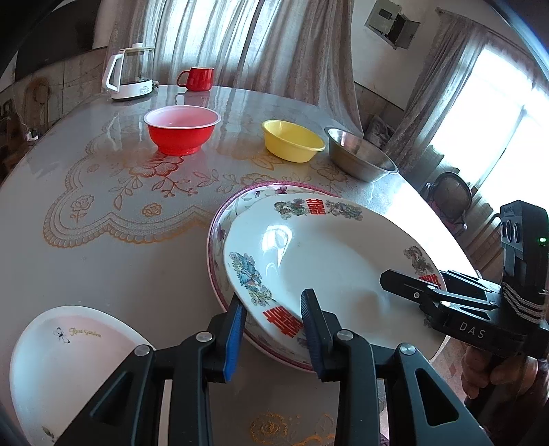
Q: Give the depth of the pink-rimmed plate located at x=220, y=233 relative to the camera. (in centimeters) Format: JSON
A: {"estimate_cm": 15.6}
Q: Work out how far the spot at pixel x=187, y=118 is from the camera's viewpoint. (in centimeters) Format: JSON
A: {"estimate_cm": 28.2}
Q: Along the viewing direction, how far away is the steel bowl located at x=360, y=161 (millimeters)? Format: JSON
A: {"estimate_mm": 325}
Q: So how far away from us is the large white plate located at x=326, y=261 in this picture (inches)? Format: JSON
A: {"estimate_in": 7.3}
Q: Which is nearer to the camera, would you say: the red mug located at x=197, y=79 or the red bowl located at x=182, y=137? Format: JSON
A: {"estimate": "red bowl"}
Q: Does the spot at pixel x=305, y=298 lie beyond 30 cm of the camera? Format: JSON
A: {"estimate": false}
